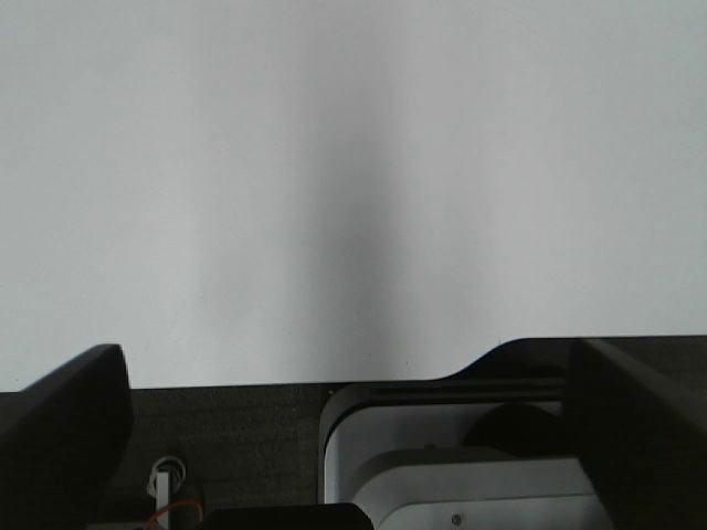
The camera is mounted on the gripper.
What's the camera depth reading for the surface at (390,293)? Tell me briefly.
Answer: Somewhere near 0.32 m.
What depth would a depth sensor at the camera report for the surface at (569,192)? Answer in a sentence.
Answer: The depth is 0.33 m.
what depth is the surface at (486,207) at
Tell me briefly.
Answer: Estimated at 0.33 m.
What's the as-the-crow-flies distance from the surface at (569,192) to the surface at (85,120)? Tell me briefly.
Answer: 0.28 m
